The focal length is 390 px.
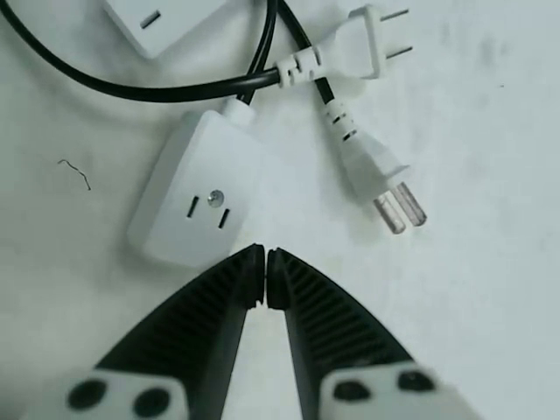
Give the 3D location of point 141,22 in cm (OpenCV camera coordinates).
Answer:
(-4.4, -5.6, 11.7)

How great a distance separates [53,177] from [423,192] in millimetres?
134

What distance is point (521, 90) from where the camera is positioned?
15.4 centimetres

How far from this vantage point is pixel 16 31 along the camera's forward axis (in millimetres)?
127

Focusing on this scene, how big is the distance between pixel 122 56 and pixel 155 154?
3.5 centimetres

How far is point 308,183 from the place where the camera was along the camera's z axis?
0.481 feet

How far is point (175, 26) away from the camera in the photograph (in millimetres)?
119

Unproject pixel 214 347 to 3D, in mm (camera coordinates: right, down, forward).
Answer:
(-16, 30, 86)

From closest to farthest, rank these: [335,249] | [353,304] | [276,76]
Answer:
[353,304], [276,76], [335,249]

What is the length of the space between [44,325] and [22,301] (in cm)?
1.1

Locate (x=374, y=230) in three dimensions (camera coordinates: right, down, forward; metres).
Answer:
(0.032, 0.008, 0.151)

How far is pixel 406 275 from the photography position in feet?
0.503

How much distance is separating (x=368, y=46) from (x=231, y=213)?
7.2 cm

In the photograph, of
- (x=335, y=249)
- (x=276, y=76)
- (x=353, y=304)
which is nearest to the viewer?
(x=353, y=304)

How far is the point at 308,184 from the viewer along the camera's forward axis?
0.481 ft

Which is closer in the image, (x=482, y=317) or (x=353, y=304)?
(x=353, y=304)

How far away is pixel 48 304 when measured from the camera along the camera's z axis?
139mm

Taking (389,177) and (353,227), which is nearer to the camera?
(389,177)

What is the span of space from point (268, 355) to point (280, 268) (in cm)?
5.0

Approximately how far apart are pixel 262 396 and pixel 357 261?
6.3cm

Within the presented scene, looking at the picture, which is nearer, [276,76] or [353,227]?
[276,76]

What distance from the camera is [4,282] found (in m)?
0.137

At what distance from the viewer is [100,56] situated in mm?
135
